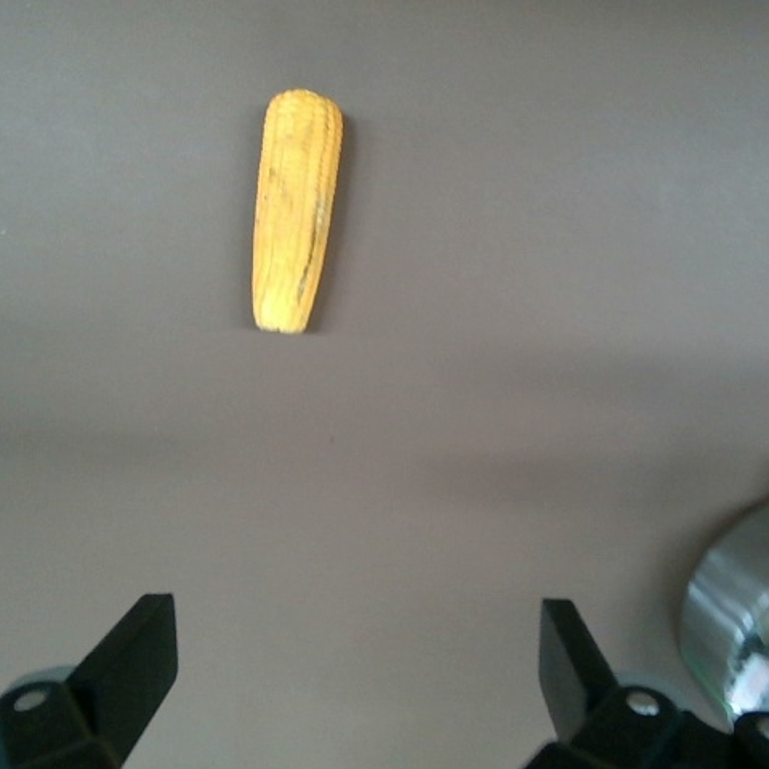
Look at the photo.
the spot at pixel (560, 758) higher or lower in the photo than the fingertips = lower
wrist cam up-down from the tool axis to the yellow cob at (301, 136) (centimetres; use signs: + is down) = -18.8
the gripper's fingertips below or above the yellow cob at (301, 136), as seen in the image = below
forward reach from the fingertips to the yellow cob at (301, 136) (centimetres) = 24.4
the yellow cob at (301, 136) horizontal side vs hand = left
